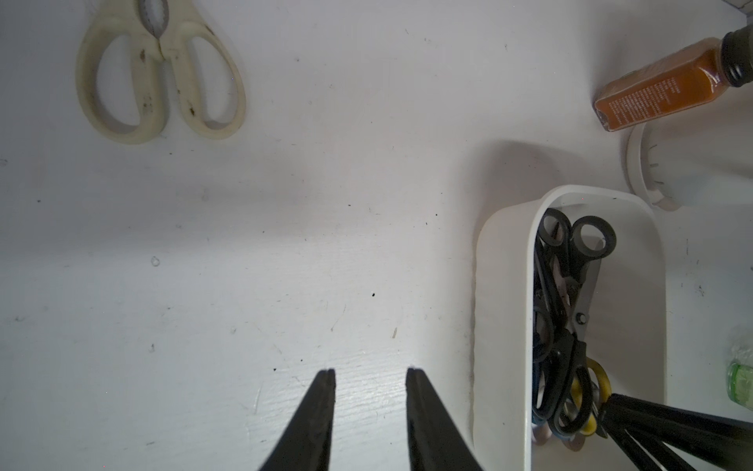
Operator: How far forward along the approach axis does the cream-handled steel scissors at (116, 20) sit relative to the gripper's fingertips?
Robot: About 4.8 inches.
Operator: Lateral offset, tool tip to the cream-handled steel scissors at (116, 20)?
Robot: 5.8 inches left.
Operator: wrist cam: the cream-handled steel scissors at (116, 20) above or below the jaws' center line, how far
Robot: 4.7 inches up.
